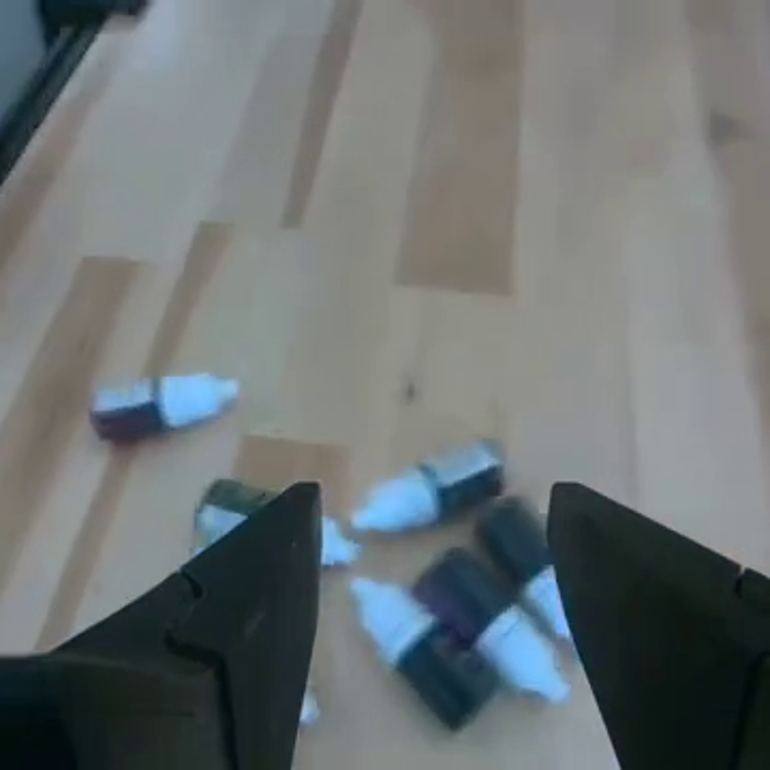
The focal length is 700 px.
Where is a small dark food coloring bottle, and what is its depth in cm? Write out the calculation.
Pixel: (450, 676)
Edges: (352, 581), (479, 708)
Apparent span = √((479 - 352)² + (708 - 581)²) = 180 px
Real span ≈ 4.8 cm
Distance = focal length · real span / apparent span = 700 · 4.8 / 180 = 18.7 cm
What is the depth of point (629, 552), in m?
0.079
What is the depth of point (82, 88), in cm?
35.4
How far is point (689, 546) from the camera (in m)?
0.081
